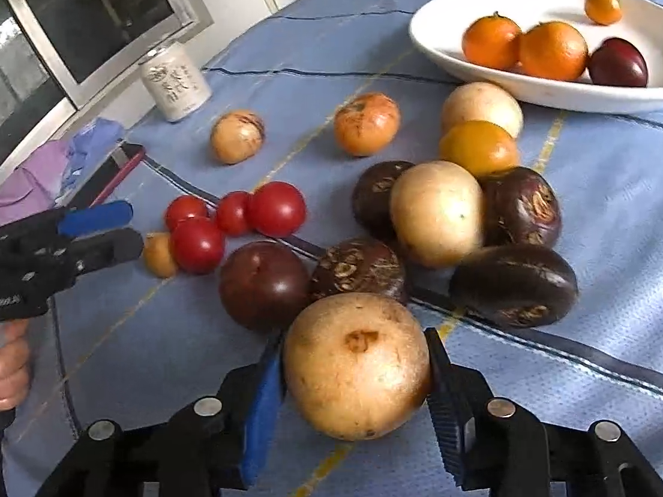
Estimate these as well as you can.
Input: In a depth visualization where nearer surfaces are drawn brighter, which would appear darker, the dark red plum at pixel (263, 284) or the large tan fruit at pixel (357, 367)?
Output: The dark red plum.
Input: Sorting objects by depth in ascending order, with depth measured from the camera, which comes last, the large tan fruit at pixel (357, 367) or the dark red plum at pixel (263, 284)?
Output: The dark red plum.
Input: Using the usual image convention with the origin at the top-left corner, which has a smaller row index: the large tan fruit at pixel (357, 367) or the dark red plum at pixel (263, 284)?
Output: The dark red plum.
